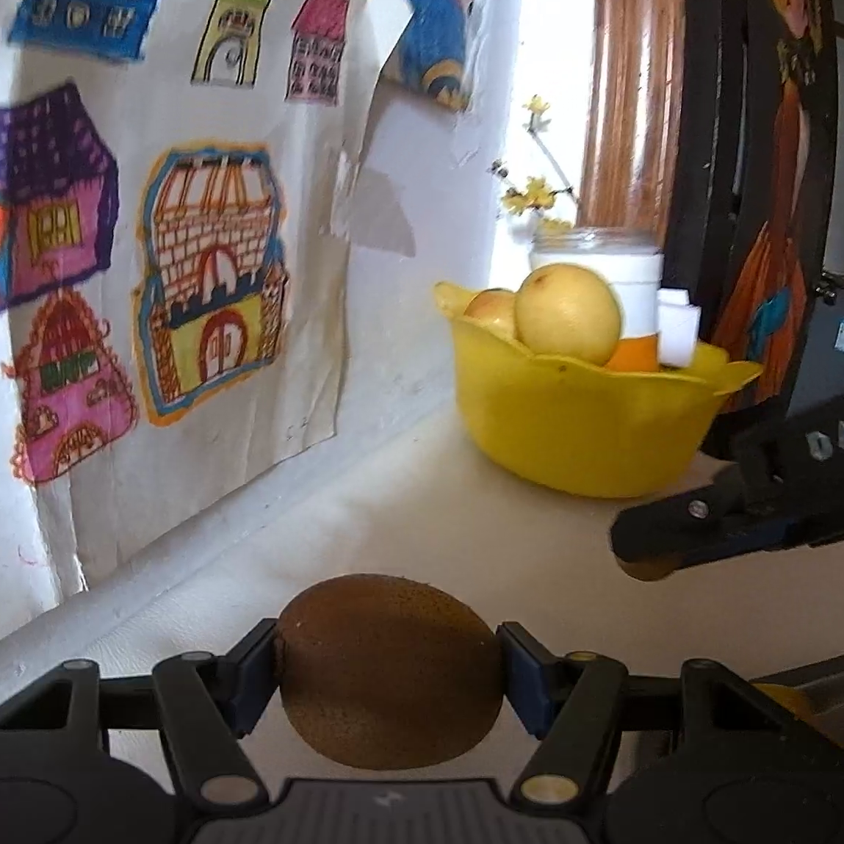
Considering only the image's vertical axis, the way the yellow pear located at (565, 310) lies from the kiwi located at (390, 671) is up.
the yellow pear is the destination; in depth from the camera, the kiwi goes farther
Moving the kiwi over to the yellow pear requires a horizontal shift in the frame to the right.
